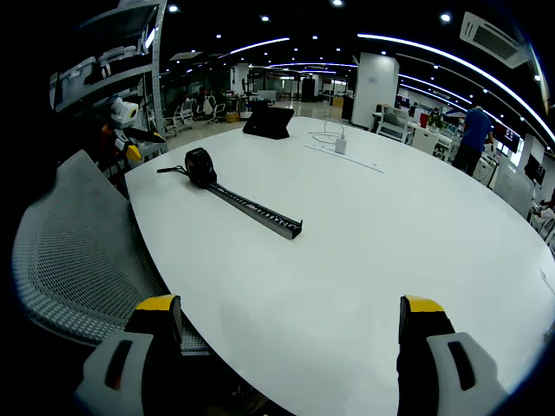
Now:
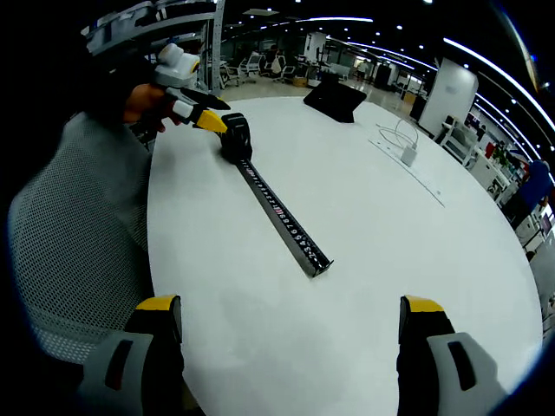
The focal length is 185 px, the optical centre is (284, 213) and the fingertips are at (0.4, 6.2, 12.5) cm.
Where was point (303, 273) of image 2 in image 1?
[284, 239]
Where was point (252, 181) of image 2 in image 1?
[225, 196]
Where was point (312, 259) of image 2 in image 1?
[288, 226]
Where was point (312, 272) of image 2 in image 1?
[291, 235]
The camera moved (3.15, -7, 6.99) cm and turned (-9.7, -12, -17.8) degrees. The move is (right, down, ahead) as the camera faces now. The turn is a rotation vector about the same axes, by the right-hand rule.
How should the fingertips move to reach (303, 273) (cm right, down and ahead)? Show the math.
Match in image 1: (284, 239)
Lens distortion: small
Without the rotation = (284, 239) rotated by (9.7, 12, 17.8) degrees = (319, 213)
Shift in y = 213 - 273 = -60 px
Pixels from centre = 213 - 213 = 0 px
Depth = (focal length * move down - pixels from centre * move ahead) / shift = (185 * (-7) - 0 * 6.99) / (-60) = (-1295 - 0) / (-60) = -1295 / (-60) = 21.6 cm
Right of the camera: about 2.3 cm
Down from the camera: about 7.3 cm
From the fingertips = (right, down, depth) - fingertips = (2.3, 7.3, 21.6) - (0.4, 6.2, 12.5) = (1.9, 1.1, 9.1) cm
Between the fingers? no
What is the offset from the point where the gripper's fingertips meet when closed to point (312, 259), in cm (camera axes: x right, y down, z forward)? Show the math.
Match in image 1: (288, 226)
Lens distortion: small
Without the rotation = (288, 226) rotated by (9.7, 12, 17.8) degrees = (328, 202)
Shift in y = 202 - 259 = -57 px
Pixels from centre = 202 - 213 = -11 px
Depth = (focal length * move down - pixels from centre * move ahead) / shift = (185 * (-7) - (-11) * 6.99) / (-57) = (-1295 - (-76.89)) / (-57) = -1218.11 / (-57) = 21.4 cm
Right of the camera: about 3.4 cm
Down from the camera: about 5.5 cm
From the fingertips = (right, down, depth) - fingertips = (3.4, 5.5, 21.4) - (0.4, 6.2, 12.5) = (3.0, -0.7, 8.9) cm
Between the fingers? no
